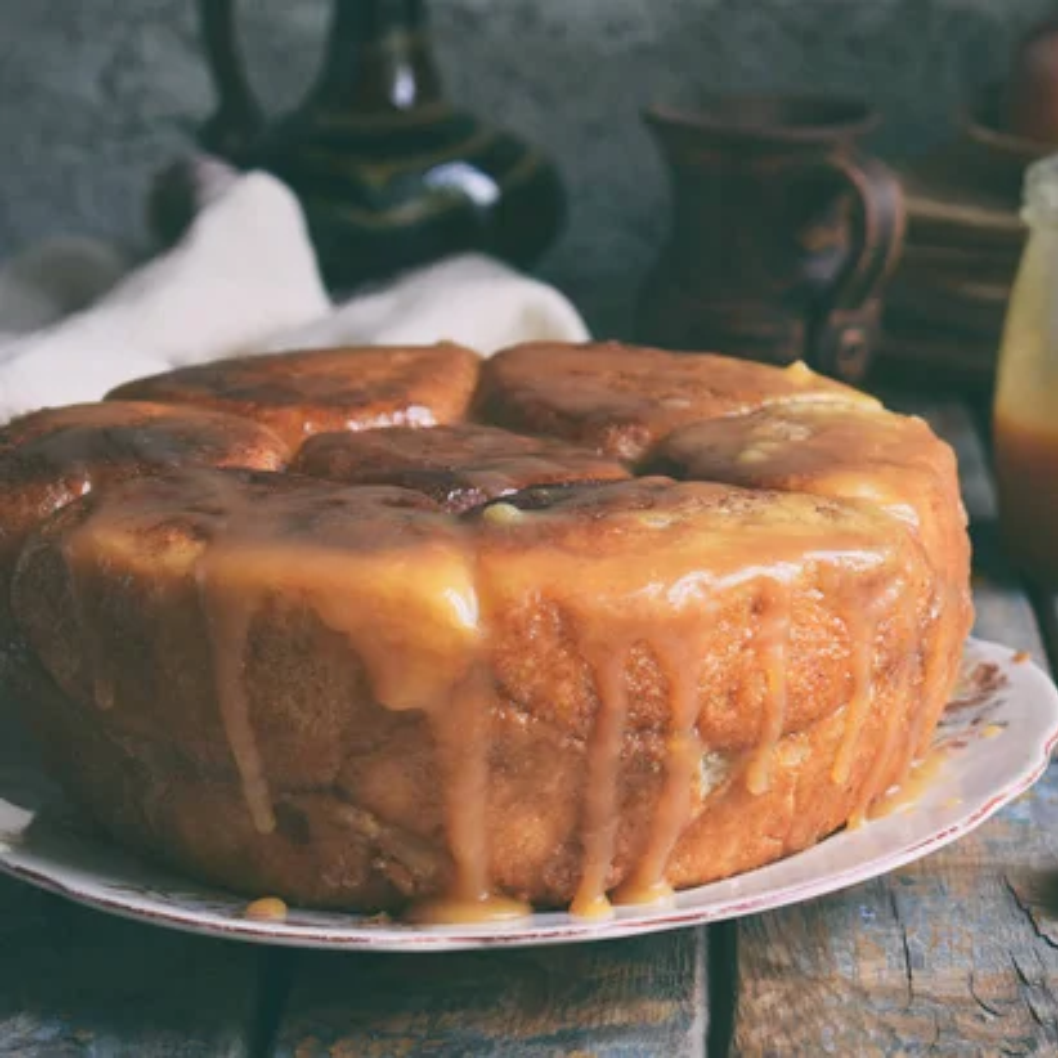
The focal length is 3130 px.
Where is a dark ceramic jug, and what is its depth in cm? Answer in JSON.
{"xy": [773, 232], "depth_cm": 98.3}
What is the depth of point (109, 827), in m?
0.689
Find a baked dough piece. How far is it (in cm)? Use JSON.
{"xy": [637, 389], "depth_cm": 76.8}
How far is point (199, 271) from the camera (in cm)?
93.5
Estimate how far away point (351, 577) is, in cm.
64.8
